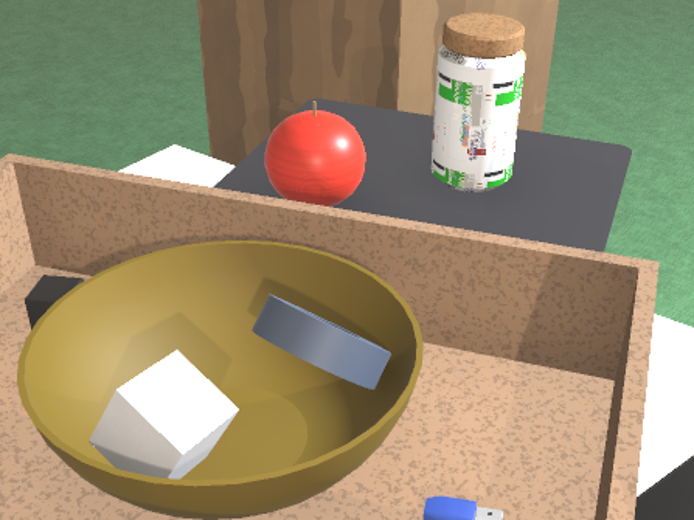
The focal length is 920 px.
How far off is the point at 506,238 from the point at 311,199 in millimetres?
190

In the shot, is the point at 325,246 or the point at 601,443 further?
the point at 325,246

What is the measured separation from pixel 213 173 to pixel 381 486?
1.154ft

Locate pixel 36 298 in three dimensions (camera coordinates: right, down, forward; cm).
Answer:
(-17.2, 2.2, 51.1)

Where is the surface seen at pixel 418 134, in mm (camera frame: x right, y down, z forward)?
(60, -105, 768)

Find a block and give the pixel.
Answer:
(163,421)

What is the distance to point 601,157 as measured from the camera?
0.732 meters

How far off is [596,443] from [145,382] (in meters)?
0.225

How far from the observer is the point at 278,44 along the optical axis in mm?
1707

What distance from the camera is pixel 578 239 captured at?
62.1 cm

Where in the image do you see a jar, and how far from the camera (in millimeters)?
[477, 101], 637 millimeters

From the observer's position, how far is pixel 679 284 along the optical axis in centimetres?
201.5

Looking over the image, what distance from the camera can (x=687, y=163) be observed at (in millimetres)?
2538

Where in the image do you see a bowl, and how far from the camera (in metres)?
[219, 340], 0.492 metres

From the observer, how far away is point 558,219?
645mm

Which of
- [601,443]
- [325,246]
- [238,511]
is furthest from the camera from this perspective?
[325,246]

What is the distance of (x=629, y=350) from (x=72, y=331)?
0.262m

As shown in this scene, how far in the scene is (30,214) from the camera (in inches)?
22.28

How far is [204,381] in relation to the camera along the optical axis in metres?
0.378
